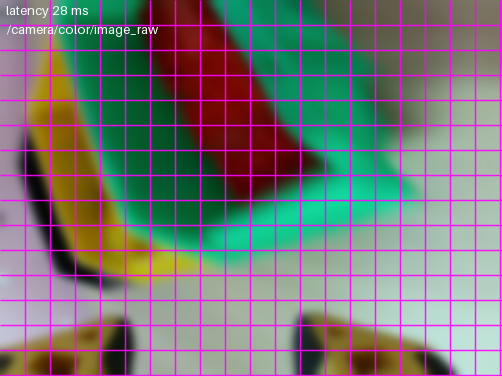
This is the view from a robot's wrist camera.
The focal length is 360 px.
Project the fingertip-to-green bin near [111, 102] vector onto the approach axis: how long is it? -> About 0.124 metres, forward only.
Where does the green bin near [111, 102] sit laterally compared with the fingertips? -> That's 0.055 metres left.
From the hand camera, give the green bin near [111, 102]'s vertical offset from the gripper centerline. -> Nudge it 0.024 metres up.
